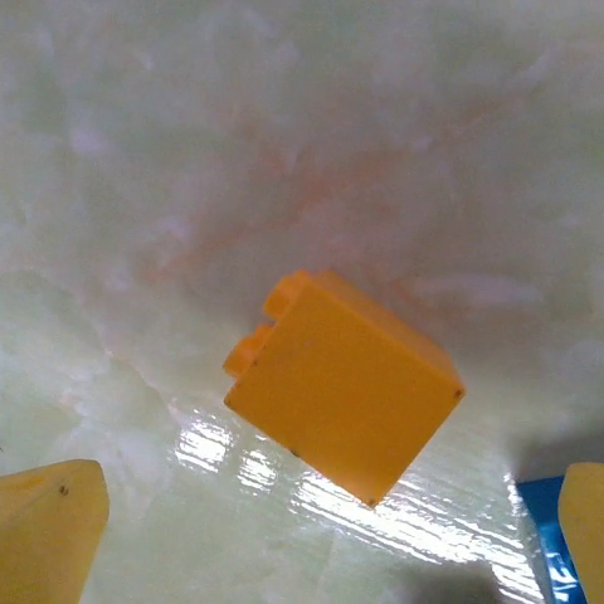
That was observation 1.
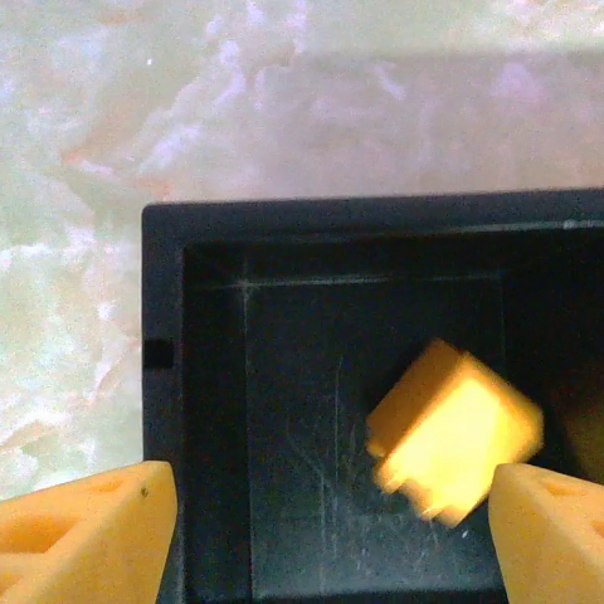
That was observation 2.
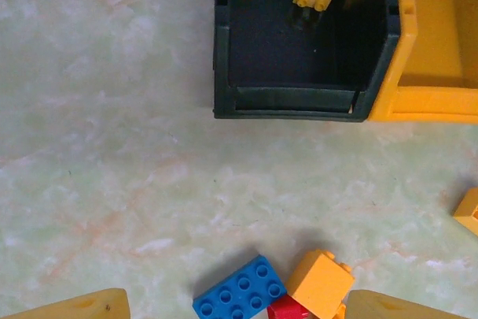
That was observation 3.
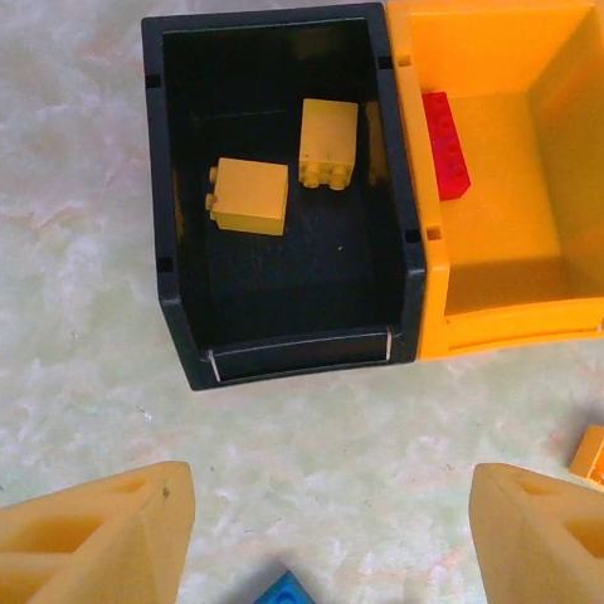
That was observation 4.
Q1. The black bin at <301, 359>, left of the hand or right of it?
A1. Left.

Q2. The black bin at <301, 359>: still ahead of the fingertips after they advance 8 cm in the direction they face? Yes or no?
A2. Yes.

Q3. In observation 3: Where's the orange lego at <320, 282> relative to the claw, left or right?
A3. Right.

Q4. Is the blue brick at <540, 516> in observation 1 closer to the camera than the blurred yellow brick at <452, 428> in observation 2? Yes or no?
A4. Yes.

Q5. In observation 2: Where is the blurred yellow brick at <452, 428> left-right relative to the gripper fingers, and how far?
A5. 3.5 cm right.

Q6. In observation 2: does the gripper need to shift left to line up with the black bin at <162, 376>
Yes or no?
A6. Yes.

